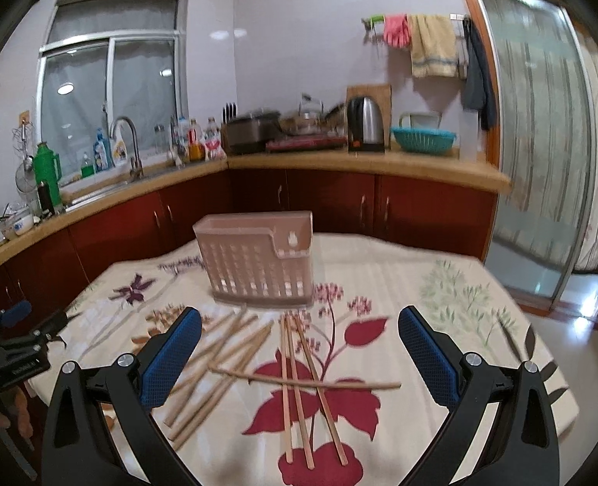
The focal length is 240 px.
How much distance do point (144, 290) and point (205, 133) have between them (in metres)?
1.141

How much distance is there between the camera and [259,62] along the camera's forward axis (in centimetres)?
134.2

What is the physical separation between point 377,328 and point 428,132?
2.523 ft

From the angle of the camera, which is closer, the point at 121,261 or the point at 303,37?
the point at 121,261

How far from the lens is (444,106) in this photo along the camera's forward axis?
847 mm

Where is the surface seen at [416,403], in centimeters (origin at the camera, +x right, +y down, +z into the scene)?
(13.8, 18.9, 20.8)

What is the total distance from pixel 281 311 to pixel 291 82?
145.3 centimetres

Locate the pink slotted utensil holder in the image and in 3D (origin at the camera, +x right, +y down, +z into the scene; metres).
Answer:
[258,264], at (-0.061, 0.032, 0.357)

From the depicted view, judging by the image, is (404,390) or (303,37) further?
(303,37)

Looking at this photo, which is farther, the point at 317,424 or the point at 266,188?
the point at 266,188

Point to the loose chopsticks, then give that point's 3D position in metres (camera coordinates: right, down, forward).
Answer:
(297, 380), at (-0.003, 0.170, 0.261)

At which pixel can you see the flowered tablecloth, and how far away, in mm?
[447,291], 384 mm

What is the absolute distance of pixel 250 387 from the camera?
0.836 feet

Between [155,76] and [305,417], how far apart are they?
6.487 ft

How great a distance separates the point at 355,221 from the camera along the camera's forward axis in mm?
777

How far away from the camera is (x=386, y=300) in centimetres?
38.7

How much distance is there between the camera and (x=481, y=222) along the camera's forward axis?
1.740 feet

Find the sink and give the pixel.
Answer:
(108, 189)

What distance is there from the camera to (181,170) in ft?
3.011

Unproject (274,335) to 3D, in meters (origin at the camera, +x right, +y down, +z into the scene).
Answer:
(-0.037, 0.140, 0.340)

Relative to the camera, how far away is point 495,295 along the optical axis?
0.342m
